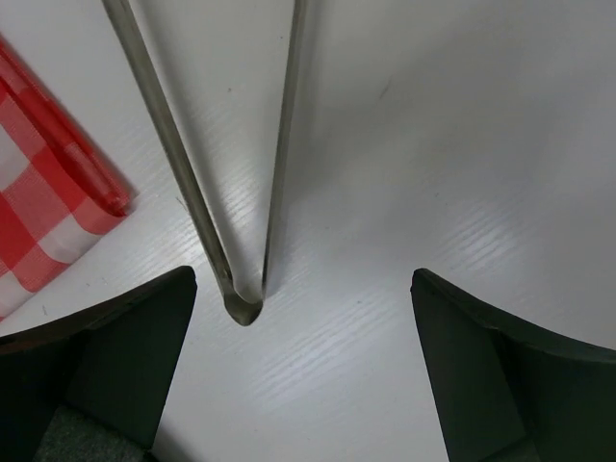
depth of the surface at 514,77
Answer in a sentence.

Seen from the camera, the surface at 514,77 lies at a depth of 7.0 inches.

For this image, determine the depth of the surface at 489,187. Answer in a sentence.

The z-distance from the camera to the surface at 489,187 is 7.6 inches.

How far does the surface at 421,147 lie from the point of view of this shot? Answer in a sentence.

Seen from the camera, the surface at 421,147 lies at a depth of 7.5 inches.

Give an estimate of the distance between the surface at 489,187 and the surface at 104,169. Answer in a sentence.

The segment joining the surface at 489,187 and the surface at 104,169 has a length of 7.9 inches.

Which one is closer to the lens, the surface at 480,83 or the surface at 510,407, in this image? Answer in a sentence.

Between the surface at 480,83 and the surface at 510,407, the one closer to the camera is the surface at 510,407.

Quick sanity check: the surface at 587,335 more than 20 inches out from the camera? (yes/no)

No.

